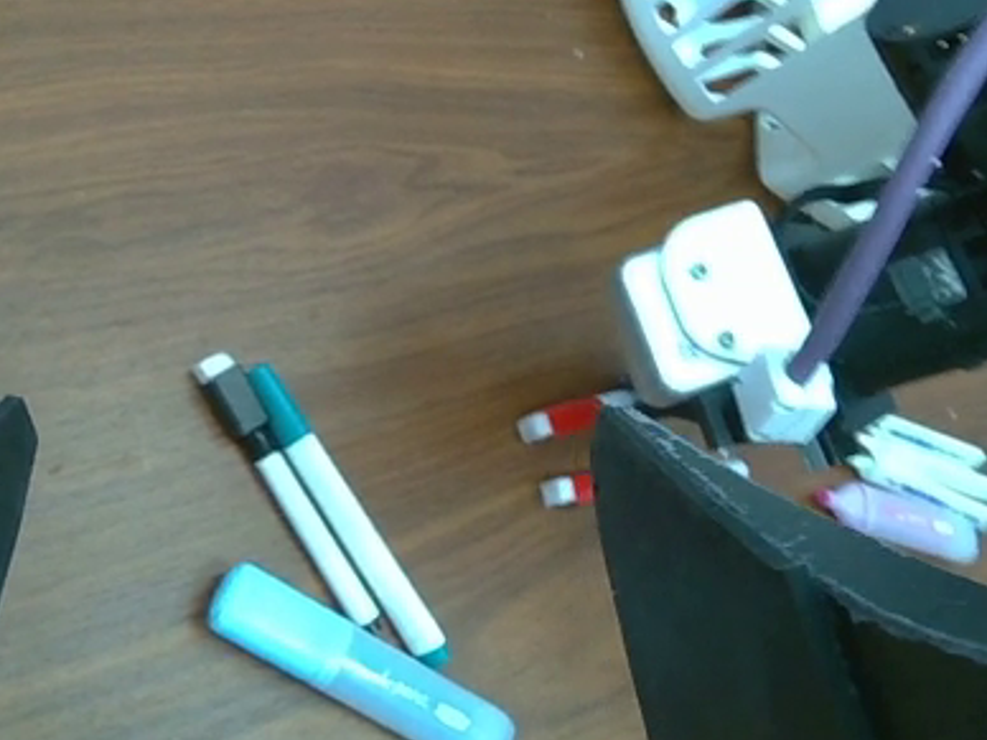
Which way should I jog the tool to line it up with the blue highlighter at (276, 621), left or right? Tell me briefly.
From what I can see, left.
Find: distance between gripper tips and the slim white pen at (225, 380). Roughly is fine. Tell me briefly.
Around 8 inches to the slim white pen at (225, 380).
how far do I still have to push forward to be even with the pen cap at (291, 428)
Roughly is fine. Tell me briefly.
About 4 inches, forward only.
